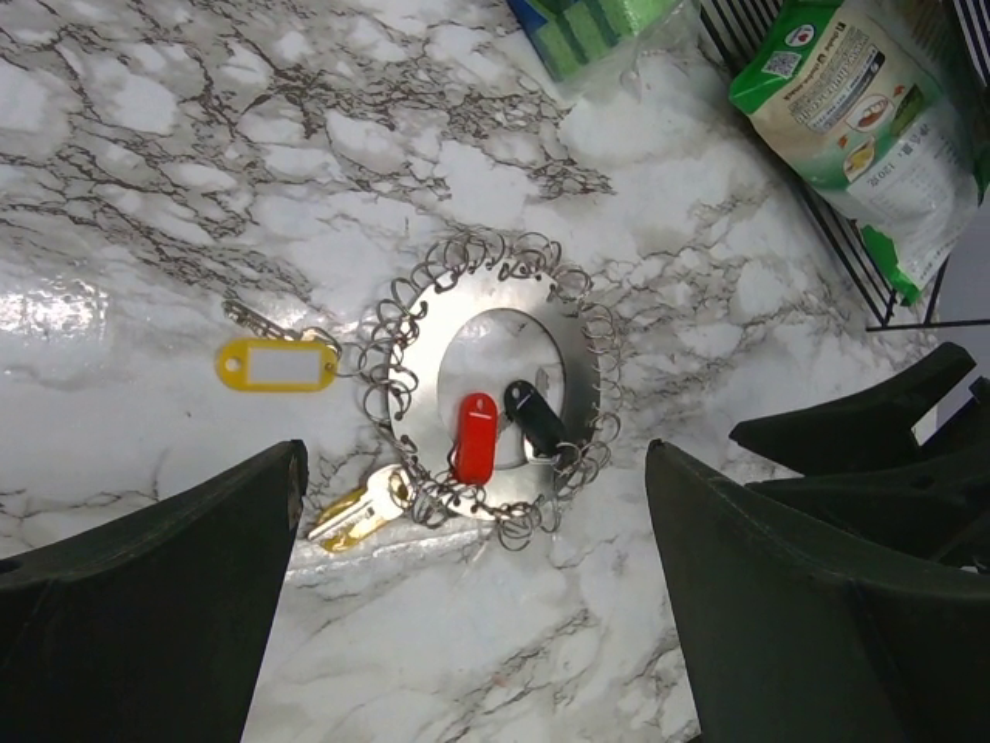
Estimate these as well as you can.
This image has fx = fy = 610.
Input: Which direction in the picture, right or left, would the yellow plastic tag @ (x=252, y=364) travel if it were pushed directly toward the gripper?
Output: right
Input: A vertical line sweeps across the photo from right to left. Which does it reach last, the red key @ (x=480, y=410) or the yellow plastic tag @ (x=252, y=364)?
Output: the yellow plastic tag
